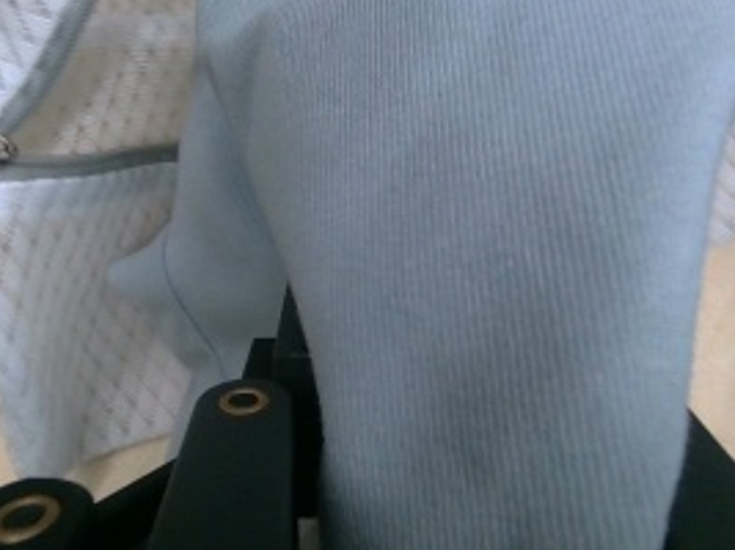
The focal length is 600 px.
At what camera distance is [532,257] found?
0.064 metres

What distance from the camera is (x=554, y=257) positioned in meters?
0.063

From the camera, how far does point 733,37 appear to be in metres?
0.066

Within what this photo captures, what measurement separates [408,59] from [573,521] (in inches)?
2.12

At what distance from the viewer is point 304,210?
0.253ft

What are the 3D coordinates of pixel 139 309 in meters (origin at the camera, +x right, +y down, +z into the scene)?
(-0.062, 0.009, 0.161)

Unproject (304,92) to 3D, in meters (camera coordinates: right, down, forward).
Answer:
(-0.008, -0.024, 0.077)

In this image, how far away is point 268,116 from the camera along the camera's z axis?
3.19 inches

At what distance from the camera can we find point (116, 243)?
0.159 metres

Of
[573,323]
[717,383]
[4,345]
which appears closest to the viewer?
[573,323]

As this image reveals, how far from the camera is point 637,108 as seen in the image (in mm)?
63

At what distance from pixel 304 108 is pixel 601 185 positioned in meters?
0.038

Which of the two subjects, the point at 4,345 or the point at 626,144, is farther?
the point at 4,345

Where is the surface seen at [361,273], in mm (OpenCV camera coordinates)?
(-1, 0, 72)

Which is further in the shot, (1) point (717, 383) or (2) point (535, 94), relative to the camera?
(1) point (717, 383)

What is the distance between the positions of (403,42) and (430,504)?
54mm

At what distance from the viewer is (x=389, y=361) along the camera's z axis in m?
0.070

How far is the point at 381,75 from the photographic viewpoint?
0.236 feet

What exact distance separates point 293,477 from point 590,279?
0.038 m

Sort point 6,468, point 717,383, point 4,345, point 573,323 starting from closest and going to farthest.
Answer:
point 573,323 < point 4,345 < point 6,468 < point 717,383

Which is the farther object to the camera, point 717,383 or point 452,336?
point 717,383

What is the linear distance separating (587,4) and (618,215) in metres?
0.024

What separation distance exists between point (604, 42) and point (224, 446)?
0.062m
